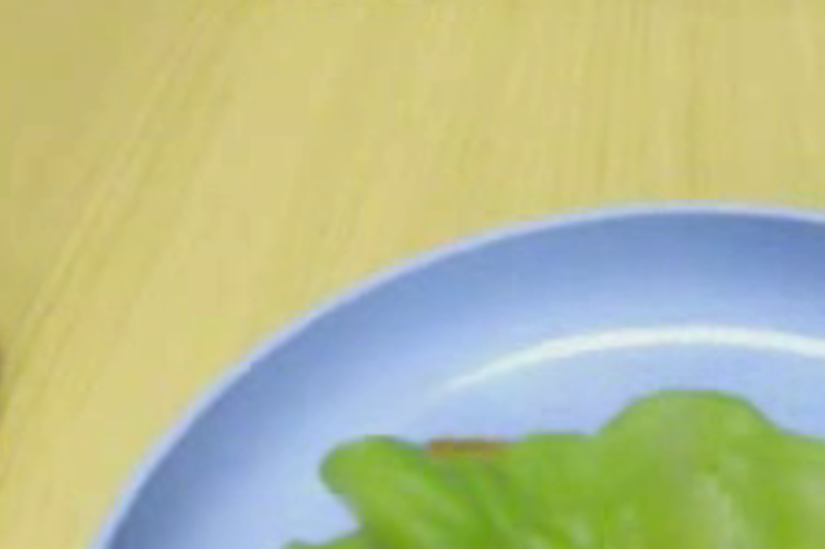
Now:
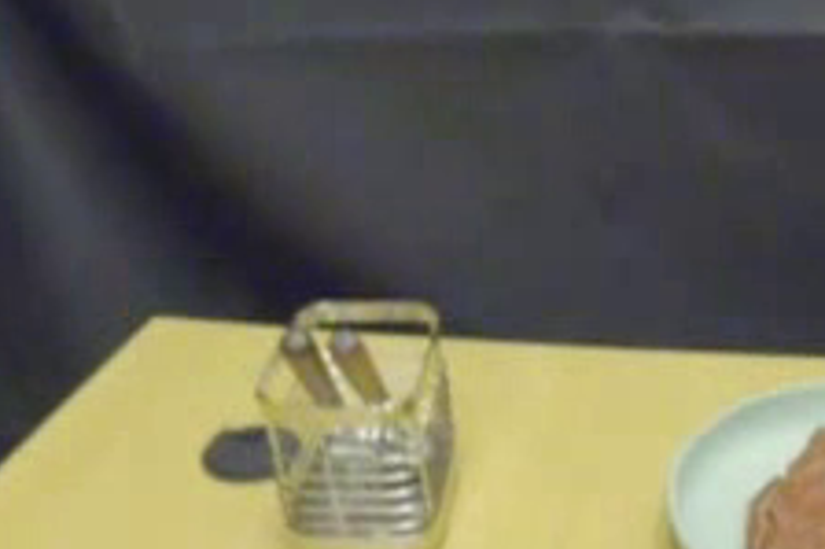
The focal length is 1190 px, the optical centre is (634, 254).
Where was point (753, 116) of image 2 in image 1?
out of view
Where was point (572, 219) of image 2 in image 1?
out of view
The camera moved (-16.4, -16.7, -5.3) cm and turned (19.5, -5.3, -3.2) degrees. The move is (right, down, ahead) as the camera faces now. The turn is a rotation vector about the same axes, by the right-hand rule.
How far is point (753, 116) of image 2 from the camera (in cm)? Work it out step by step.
Same point in image 1: out of view, so can't triangulate
Estimated depth ≈ 76.0 cm
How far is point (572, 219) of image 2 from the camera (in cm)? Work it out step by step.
Same point in image 1: out of view, so can't triangulate
Estimated depth ≈ 79.2 cm
